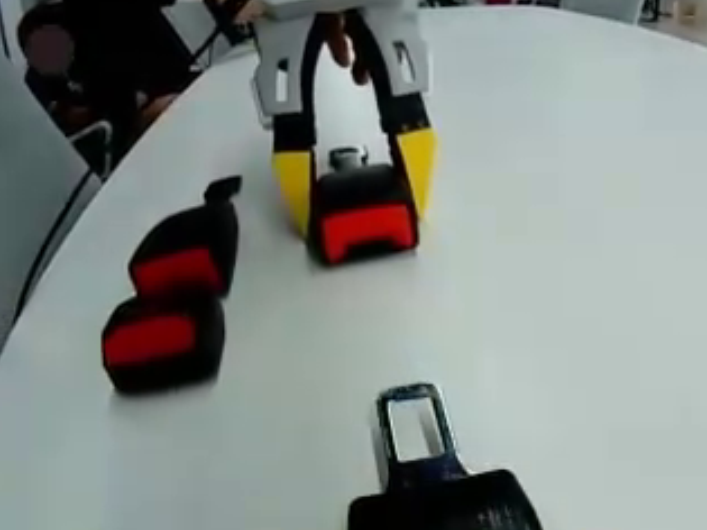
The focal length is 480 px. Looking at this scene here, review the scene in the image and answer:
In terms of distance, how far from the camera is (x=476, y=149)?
35.3 centimetres

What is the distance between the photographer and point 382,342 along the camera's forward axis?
190 mm

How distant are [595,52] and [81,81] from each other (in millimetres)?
1134

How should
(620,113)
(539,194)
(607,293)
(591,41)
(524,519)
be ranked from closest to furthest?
(524,519), (607,293), (539,194), (620,113), (591,41)

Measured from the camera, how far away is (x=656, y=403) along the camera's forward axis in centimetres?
13.9

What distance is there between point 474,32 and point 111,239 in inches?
34.08

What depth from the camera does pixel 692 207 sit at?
0.250 metres

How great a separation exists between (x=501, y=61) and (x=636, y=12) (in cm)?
90.0

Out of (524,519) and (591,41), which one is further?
(591,41)

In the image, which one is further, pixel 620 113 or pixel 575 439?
pixel 620 113

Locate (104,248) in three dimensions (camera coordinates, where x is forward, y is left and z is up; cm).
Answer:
(32.3, 18.8, 1.9)

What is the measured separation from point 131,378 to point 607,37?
1.062 meters

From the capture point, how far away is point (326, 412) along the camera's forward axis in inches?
6.50

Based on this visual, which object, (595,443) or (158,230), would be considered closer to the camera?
(595,443)

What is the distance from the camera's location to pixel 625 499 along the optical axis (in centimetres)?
11.3

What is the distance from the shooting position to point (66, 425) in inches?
7.12

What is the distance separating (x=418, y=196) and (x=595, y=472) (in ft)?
0.568

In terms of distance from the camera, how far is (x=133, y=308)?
0.191 m

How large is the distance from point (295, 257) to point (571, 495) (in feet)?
0.599

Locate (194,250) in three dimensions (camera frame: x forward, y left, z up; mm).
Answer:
(216, 75, 9)

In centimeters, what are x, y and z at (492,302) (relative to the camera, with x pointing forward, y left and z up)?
(20.0, -6.0, -1.5)

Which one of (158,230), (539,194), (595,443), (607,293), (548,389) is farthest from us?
(539,194)

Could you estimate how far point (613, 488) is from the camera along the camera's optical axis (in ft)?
0.384
